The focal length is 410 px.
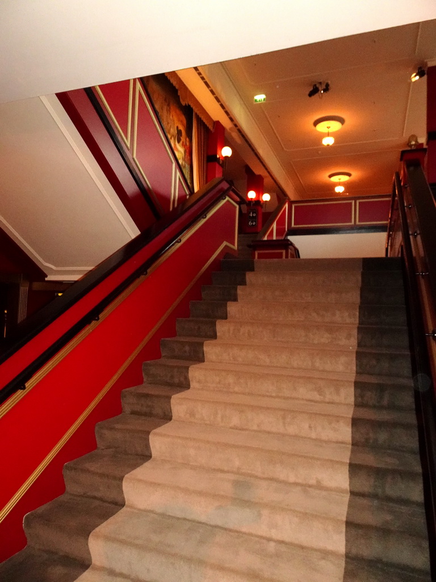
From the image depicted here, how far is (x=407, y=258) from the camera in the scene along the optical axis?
116 inches

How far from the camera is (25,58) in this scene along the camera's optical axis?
188cm

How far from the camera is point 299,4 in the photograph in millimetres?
1507

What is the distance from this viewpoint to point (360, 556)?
1.74m

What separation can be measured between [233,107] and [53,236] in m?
4.83

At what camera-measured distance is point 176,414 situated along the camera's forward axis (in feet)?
8.93

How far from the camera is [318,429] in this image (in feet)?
7.82

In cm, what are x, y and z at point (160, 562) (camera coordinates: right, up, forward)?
(-25, -120, 180)

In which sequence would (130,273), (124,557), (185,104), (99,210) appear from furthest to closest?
(185,104) → (99,210) → (130,273) → (124,557)

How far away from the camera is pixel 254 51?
5.88ft

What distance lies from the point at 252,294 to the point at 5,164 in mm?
2428

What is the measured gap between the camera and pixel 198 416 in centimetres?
267

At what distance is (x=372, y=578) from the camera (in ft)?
5.32

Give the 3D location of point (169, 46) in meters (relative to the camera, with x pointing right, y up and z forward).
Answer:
(-0.21, 1.07, 1.78)

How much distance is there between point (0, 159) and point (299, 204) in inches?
280

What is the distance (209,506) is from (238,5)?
2.22 meters

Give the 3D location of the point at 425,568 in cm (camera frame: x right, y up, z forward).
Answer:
(85, -113, 166)

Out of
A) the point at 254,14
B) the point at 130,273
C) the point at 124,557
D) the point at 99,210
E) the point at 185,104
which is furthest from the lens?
the point at 185,104

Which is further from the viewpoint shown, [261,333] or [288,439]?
[261,333]

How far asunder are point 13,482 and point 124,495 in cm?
56

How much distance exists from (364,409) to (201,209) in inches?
97.7

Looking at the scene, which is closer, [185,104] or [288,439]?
[288,439]

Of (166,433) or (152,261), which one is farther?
(152,261)
